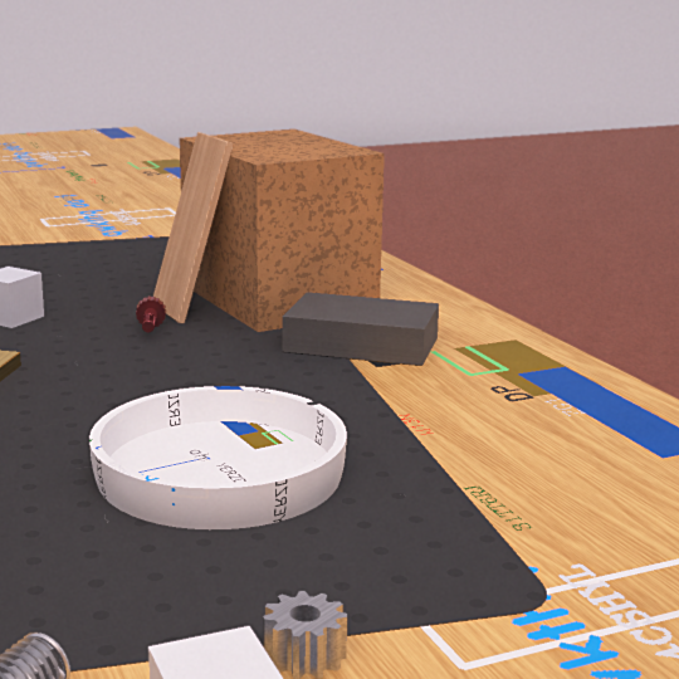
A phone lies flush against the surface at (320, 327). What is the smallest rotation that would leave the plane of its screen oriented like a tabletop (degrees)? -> 90 degrees.
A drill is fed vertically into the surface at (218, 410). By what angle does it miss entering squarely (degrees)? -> 83 degrees.
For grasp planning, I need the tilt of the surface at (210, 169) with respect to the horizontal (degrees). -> 72 degrees.
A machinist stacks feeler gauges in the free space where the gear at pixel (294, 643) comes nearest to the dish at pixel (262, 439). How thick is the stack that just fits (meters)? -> 0.08 meters.
